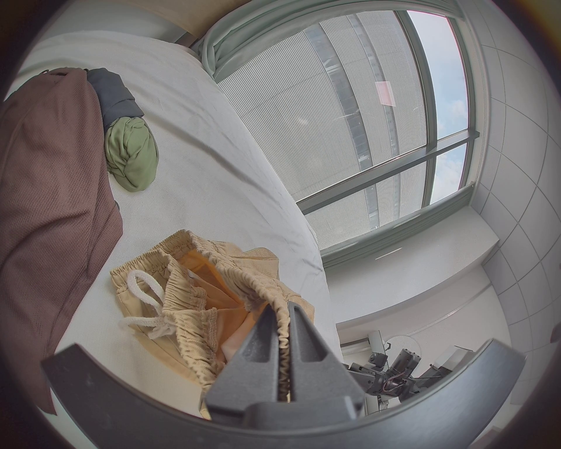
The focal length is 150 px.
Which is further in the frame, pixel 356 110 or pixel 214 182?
pixel 356 110

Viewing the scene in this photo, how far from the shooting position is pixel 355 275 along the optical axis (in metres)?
1.913

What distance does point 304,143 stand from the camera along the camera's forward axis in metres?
1.164

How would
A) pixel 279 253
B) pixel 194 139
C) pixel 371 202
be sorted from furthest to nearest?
pixel 371 202 → pixel 279 253 → pixel 194 139

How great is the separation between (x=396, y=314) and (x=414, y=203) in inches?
63.84

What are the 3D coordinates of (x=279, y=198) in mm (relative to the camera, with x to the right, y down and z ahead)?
(-3, -160, 931)

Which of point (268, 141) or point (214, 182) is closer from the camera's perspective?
point (214, 182)

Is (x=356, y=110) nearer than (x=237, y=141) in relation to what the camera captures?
No

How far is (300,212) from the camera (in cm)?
141.2

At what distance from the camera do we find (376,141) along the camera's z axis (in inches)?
45.02

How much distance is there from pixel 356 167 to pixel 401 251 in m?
1.393

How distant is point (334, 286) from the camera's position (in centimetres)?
197.4

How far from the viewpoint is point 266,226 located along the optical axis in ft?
1.894

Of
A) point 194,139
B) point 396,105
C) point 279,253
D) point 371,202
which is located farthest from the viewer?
point 371,202

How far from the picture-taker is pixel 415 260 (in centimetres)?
157.7

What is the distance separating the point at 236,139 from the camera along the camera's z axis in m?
0.642

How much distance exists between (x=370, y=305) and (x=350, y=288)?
0.345m

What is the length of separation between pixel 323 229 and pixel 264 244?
129.8cm

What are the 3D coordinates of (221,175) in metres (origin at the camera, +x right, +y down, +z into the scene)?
(-0.175, -0.147, 0.426)

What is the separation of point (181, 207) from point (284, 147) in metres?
1.120

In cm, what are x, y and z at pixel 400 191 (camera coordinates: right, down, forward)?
(132.6, -36.0, 137.8)

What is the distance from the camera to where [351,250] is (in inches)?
72.19

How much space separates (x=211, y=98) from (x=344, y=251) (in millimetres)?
1963
